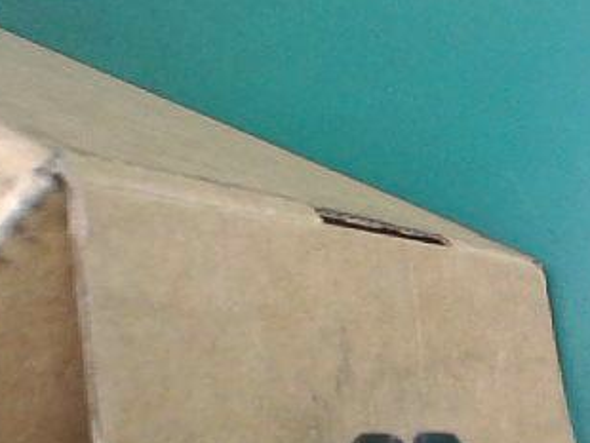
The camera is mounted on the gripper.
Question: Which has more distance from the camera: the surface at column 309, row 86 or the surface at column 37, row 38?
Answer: Of the pair the surface at column 37, row 38 and the surface at column 309, row 86, the one farther out is the surface at column 37, row 38.

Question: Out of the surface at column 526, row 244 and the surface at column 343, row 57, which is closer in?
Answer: The surface at column 526, row 244 and the surface at column 343, row 57 differ in depth, and the closer of them is the surface at column 526, row 244.

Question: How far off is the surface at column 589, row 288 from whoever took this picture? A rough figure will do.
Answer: The camera is separated from the surface at column 589, row 288 by 27 centimetres.

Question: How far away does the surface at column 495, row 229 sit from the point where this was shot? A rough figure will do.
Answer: The camera is separated from the surface at column 495, row 229 by 29 centimetres.

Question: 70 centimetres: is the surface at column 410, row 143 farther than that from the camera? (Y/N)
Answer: N

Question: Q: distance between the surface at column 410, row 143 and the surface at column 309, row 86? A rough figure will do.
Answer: The 3D distance between the surface at column 410, row 143 and the surface at column 309, row 86 comes to 5 centimetres.

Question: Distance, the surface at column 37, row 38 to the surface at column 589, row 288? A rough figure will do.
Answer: The segment joining the surface at column 37, row 38 and the surface at column 589, row 288 has a length of 25 centimetres.

